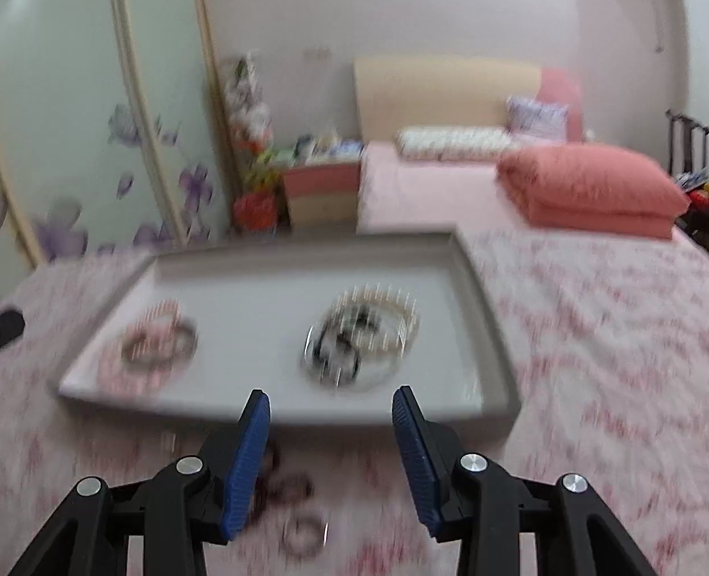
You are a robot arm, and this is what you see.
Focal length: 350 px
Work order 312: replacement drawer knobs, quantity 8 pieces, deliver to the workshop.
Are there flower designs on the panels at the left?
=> Yes, the pale panels at the left have purple flower designs on them.
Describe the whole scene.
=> A shallow white tray with a grey rim holds some bracelets or similar loops, and a few small items lie in front of it on a pink and white patterned surface. Two black gripper fingers with blue pads reach in from the bottom. Behind the tray is a bed with pink bedding, pillows and a pale headboard.
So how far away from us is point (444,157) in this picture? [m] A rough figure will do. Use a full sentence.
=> From the viewpoint of this photo, point (444,157) is 1.6 meters away.
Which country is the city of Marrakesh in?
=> Marrakesh is in Morocco.
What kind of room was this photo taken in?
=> A bedroom.
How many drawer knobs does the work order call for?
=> 8 pieces.
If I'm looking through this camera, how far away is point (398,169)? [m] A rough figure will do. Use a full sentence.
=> The z-distance from the camera to point (398,169) is 1.6 meters.
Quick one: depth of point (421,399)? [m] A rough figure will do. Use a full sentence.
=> The estimated depth of point (421,399) from the camera is 0.2 meters.
